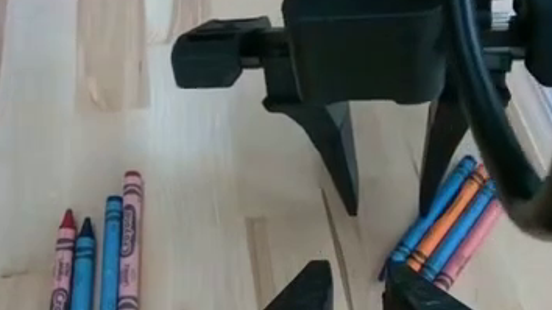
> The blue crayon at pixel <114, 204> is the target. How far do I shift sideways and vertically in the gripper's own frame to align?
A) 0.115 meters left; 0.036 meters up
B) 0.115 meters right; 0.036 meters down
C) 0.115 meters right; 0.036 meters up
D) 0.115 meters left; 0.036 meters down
D) 0.115 meters left; 0.036 meters down
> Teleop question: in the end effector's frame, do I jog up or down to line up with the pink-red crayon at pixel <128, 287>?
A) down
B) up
A) down
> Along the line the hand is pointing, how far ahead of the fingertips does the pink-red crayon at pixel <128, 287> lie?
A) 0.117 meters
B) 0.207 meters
A) 0.117 meters
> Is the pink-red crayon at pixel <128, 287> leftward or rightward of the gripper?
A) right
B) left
B) left
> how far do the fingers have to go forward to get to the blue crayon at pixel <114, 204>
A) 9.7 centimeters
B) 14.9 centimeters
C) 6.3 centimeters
B) 14.9 centimeters
